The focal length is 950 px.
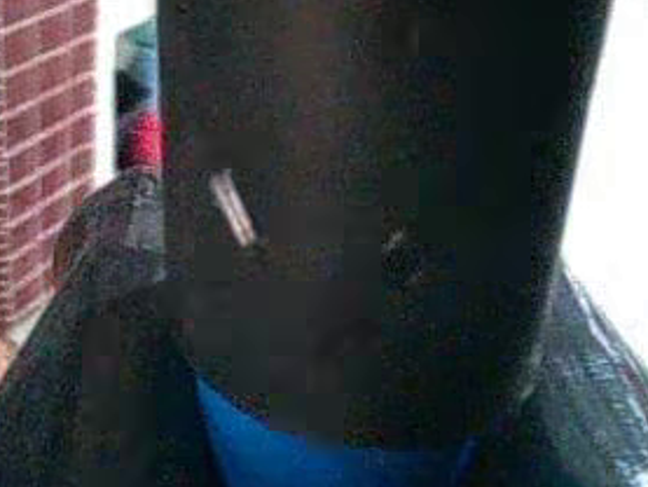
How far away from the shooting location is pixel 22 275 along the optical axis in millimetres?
1140

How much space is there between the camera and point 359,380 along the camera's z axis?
0.057m

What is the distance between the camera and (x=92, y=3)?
3.303 ft

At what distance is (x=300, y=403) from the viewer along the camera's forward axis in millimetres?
58

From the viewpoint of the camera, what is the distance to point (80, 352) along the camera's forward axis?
0.063 m

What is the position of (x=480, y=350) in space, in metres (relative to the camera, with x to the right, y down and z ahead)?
(0.009, 0.006, 0.058)

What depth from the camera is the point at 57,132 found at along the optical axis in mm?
1064

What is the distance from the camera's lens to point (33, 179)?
1.070 meters

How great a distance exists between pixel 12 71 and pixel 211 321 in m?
0.969

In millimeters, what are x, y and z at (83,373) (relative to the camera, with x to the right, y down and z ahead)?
(-16, 8, 62)

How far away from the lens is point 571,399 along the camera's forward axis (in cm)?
6.4

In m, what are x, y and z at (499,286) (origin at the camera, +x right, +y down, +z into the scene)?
(0.010, 0.002, 0.057)

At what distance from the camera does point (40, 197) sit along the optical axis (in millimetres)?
1099
